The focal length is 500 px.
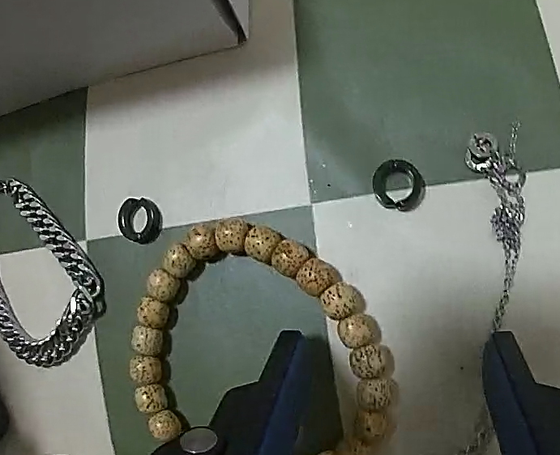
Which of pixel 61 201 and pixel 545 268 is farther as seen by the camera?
pixel 61 201

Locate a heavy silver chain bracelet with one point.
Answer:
(34,266)

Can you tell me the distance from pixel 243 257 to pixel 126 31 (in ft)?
0.251

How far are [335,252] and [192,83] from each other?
0.071 meters

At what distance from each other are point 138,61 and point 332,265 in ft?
0.307

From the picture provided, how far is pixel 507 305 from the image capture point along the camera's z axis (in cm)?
12.3

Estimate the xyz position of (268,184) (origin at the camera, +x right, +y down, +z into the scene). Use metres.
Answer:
(-0.003, -0.012, 0.144)

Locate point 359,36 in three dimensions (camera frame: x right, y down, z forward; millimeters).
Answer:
(22, -58, 143)

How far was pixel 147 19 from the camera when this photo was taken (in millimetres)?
134

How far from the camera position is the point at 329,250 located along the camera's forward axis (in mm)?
137

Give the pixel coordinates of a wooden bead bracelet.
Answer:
(254, 247)

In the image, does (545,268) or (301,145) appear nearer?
(545,268)

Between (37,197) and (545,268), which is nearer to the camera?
(545,268)

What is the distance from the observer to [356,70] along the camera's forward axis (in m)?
0.142

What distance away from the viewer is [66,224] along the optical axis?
6.39 inches

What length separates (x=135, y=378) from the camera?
0.465ft

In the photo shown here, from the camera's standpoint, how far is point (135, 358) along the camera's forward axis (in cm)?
14.3

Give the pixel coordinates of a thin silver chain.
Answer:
(508, 234)

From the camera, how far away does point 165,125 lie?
0.156 meters
